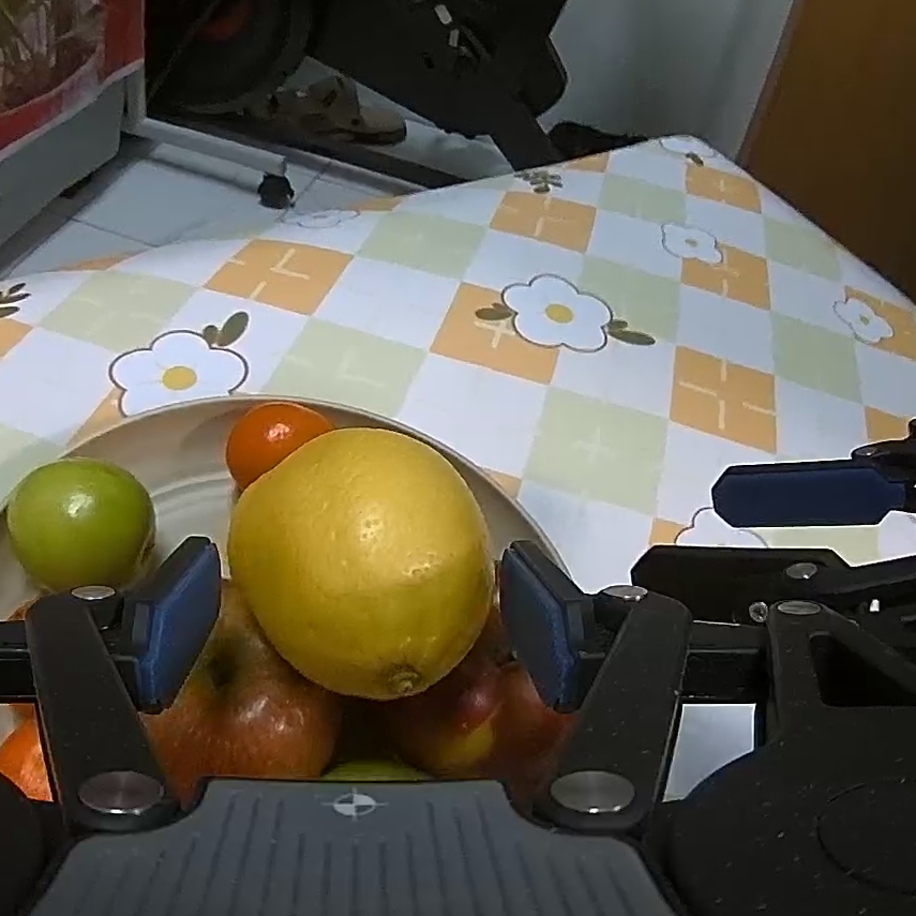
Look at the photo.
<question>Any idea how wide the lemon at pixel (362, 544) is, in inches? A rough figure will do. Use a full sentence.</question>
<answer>The real width of the lemon at pixel (362, 544) is roughly 2 in.</answer>
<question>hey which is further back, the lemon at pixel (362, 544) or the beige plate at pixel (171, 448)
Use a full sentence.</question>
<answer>Between the lemon at pixel (362, 544) and the beige plate at pixel (171, 448), the greater distance from the camera belongs to the beige plate.</answer>
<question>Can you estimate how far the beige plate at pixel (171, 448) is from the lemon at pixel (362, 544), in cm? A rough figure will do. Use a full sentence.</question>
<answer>Measured in 3D, the distance from the lemon at pixel (362, 544) to the beige plate at pixel (171, 448) is 16 cm.</answer>
